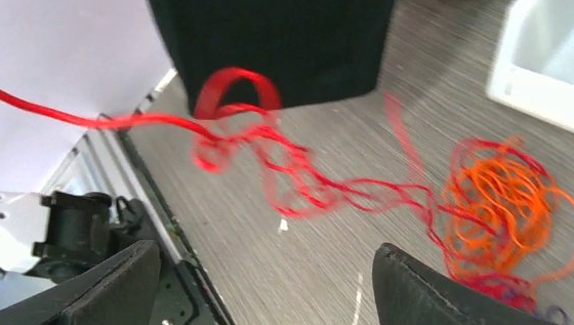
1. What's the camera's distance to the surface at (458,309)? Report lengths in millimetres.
approx. 86 mm
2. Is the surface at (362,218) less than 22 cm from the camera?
no
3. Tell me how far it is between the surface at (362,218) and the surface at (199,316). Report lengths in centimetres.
approx. 19.9 cm
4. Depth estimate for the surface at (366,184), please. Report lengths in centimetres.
approx. 40.6 cm
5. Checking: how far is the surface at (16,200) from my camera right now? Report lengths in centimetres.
approx. 37.9 cm
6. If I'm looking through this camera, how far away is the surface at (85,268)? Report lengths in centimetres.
approx. 40.6 cm
